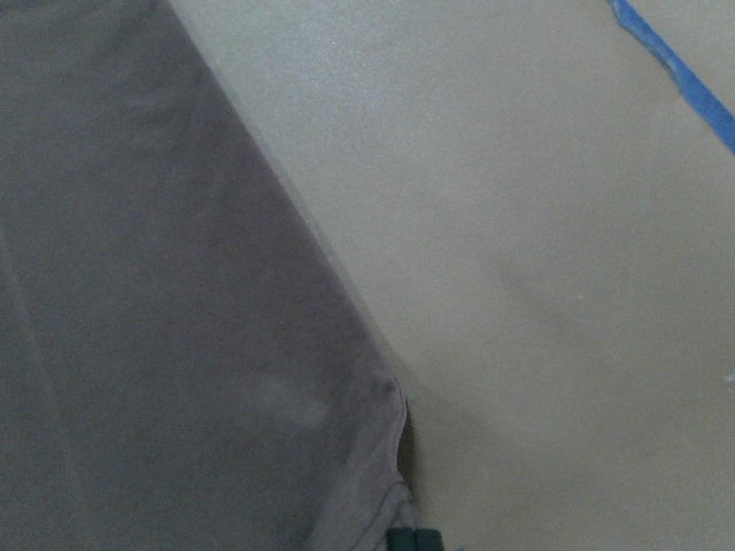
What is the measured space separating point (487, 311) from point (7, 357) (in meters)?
0.205

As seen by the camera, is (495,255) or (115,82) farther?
(115,82)

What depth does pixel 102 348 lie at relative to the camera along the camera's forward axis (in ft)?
0.737

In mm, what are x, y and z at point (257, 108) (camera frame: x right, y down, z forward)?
(-50, -75, 241)

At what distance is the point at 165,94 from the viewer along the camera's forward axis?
24.8cm

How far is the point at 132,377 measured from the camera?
0.220 meters

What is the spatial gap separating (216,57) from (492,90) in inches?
5.04

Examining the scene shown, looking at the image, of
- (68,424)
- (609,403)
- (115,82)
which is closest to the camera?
(609,403)

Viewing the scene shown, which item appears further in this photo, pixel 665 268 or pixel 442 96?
pixel 442 96

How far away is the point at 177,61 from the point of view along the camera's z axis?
0.251 metres

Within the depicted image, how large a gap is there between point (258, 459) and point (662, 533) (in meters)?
0.148

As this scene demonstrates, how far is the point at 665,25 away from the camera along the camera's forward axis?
0.739 ft

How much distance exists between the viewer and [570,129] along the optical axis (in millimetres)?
221

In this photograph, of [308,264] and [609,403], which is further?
[308,264]

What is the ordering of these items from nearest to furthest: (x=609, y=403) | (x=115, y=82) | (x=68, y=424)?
(x=609, y=403), (x=68, y=424), (x=115, y=82)

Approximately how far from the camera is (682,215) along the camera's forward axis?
0.682 feet

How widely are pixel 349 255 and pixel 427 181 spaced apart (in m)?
0.045

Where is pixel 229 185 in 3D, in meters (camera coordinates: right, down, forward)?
(-0.062, -0.039, 0.234)

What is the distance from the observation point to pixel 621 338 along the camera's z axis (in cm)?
20.1

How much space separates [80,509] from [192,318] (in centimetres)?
8.6

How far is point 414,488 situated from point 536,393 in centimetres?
5.8

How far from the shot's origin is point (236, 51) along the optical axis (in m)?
0.248

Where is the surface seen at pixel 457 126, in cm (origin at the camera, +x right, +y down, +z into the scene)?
(3.8, -6.3, 22.7)
